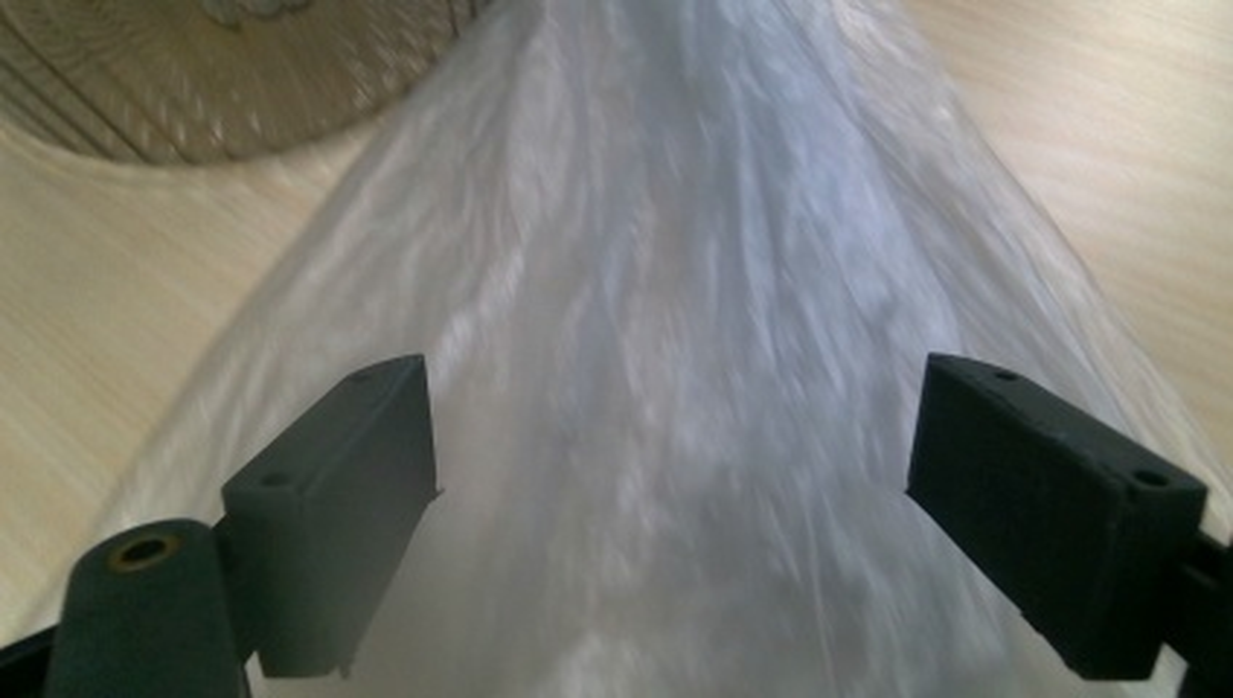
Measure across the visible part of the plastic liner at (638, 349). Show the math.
True size ~ 22.6 cm
Edges: (213, 349), (1138, 349)
Apparent size = 1138 - 213 = 925 px
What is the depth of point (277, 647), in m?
0.067
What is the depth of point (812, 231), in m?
0.169
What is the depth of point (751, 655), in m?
0.124
